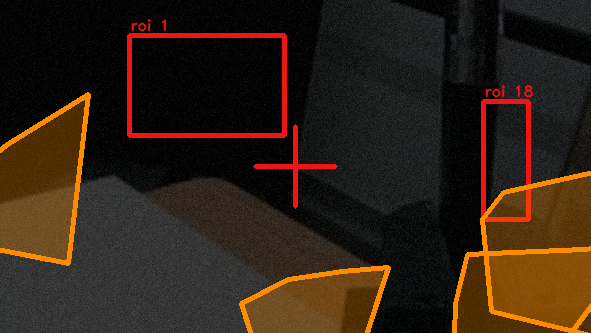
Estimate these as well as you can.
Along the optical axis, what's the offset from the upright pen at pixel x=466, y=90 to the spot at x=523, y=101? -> about 47.9 in
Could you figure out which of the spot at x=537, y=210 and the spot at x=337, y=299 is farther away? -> the spot at x=537, y=210
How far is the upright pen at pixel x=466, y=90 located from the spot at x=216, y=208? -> about 18.1 in
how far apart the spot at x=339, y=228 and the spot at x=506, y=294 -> about 61.9 in
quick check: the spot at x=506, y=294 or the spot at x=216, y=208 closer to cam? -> the spot at x=506, y=294
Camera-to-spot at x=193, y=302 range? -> about 15.1 in
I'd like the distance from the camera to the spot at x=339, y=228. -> about 64.6 in
